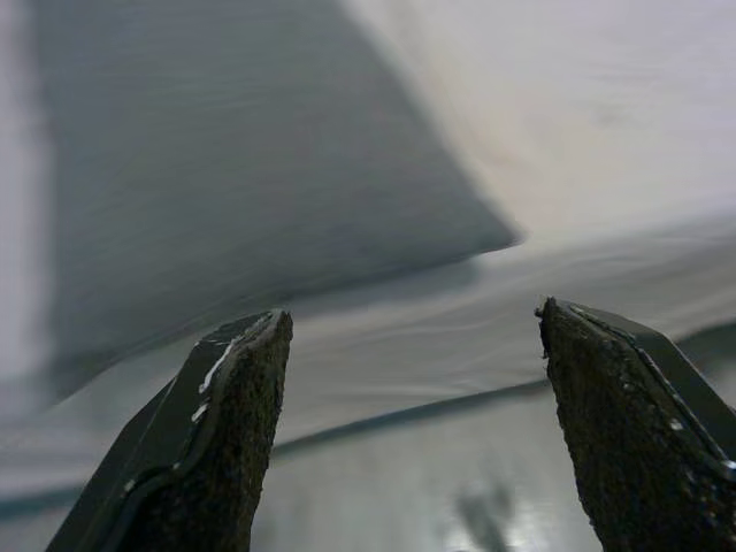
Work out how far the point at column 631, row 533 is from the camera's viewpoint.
0.070 meters
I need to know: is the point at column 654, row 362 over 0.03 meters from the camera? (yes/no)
Yes
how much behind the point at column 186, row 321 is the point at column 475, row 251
0.050 meters
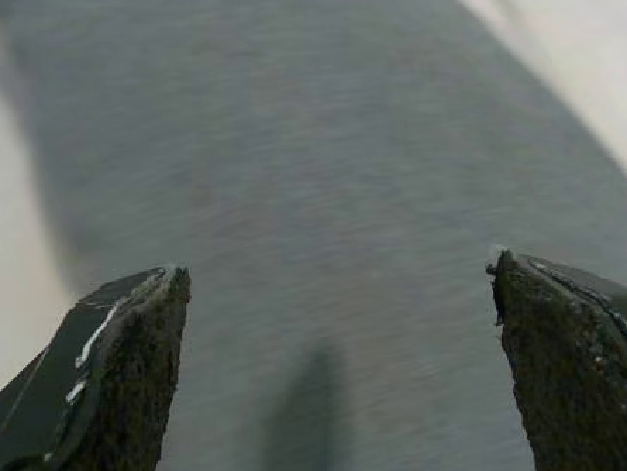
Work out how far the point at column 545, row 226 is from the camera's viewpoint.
0.218 meters
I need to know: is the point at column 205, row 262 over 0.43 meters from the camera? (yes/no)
No
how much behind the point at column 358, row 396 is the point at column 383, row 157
0.034 meters
